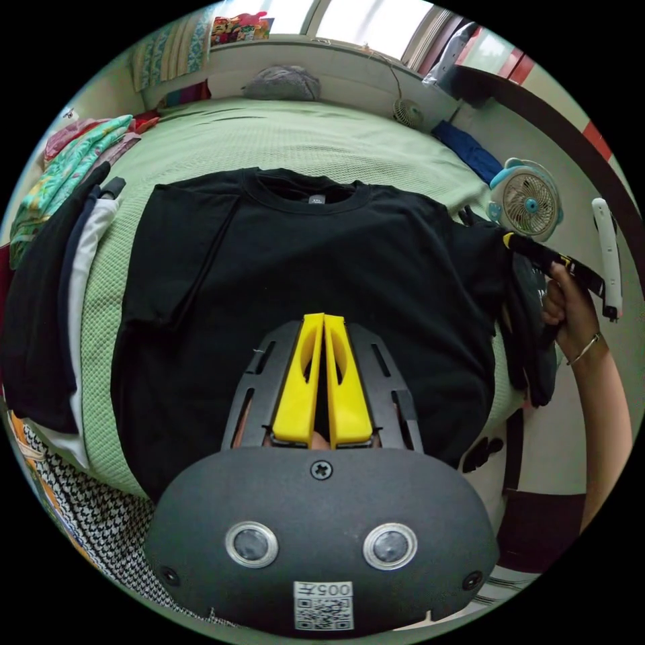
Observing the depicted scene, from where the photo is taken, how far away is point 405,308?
23.2 cm

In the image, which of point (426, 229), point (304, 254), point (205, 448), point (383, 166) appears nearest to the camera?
point (205, 448)

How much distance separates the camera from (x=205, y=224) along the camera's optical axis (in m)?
0.202

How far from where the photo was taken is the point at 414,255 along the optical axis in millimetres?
256

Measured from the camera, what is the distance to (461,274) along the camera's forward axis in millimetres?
264

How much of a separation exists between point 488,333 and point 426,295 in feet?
0.476

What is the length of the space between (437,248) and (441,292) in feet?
0.258

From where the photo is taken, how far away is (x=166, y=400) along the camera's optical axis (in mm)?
152

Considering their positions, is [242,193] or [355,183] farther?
[355,183]

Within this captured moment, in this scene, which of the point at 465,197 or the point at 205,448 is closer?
the point at 205,448

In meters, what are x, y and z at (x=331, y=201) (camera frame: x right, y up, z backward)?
(0.009, 0.209, -0.272)

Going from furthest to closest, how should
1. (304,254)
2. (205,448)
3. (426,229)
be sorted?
(426,229)
(304,254)
(205,448)

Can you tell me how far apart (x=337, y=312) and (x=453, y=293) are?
0.622 feet

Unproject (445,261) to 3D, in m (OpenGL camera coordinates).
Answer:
(0.192, 0.106, -0.256)

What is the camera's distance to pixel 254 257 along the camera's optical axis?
0.676 feet

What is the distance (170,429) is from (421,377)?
0.982 ft

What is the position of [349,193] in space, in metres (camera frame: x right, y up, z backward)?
(0.041, 0.232, -0.276)

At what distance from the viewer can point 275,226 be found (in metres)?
0.227

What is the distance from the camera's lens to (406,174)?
1.245 ft

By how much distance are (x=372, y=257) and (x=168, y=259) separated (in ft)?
0.874

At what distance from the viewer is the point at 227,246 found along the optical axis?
0.204 m

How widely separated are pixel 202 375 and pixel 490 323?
43.0cm

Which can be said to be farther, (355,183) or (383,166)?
(383,166)
